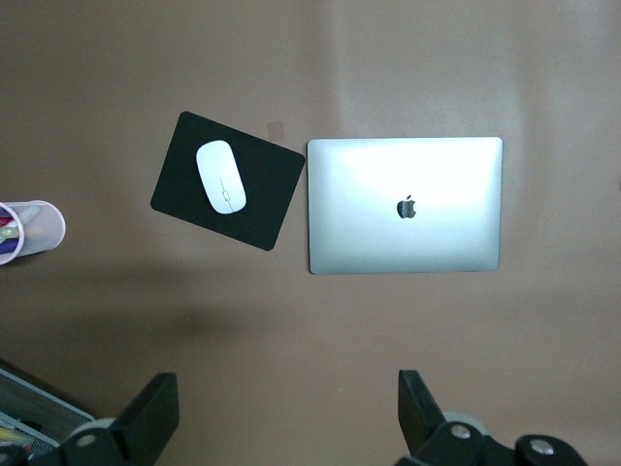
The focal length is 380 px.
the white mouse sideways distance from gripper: left: 12.7 centimeters
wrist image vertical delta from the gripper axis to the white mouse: up: 10.5 centimeters
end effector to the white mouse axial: 41.7 centimeters
